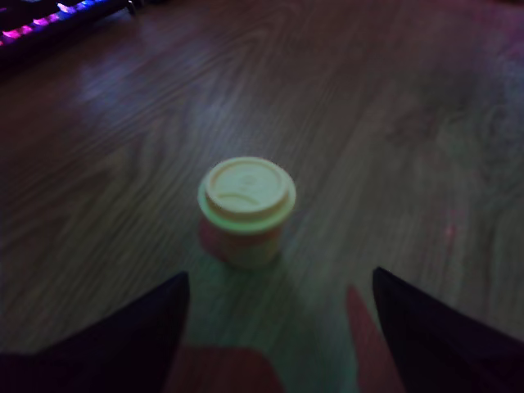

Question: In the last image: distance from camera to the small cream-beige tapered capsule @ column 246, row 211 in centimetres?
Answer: 12.7 cm.

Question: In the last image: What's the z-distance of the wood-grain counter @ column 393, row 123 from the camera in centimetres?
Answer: 22.9 cm.

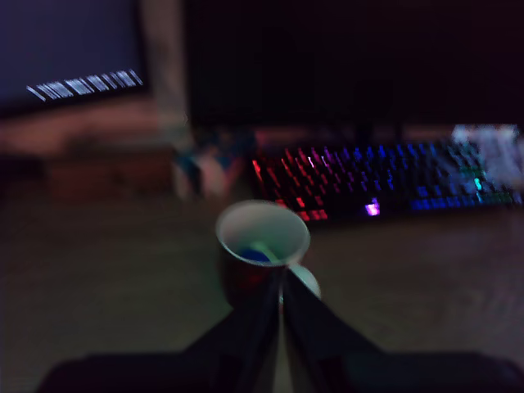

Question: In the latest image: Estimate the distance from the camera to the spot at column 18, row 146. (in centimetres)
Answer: 47.9 cm.

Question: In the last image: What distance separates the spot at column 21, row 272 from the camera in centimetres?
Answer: 37.0 cm.

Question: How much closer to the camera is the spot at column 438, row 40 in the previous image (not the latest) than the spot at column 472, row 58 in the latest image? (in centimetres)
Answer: 10.6 cm.

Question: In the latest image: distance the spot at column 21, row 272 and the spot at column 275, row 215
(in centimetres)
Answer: 26.0 cm.

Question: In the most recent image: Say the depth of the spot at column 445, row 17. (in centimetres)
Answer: 37.5 cm.

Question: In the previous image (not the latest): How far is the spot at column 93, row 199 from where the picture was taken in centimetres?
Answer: 18.5 cm.

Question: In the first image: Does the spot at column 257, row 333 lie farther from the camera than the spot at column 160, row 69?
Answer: No.

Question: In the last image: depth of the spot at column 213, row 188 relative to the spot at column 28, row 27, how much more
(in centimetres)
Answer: 16.6 cm.

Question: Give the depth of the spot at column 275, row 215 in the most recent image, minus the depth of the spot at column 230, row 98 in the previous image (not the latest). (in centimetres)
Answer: 12.0 cm.

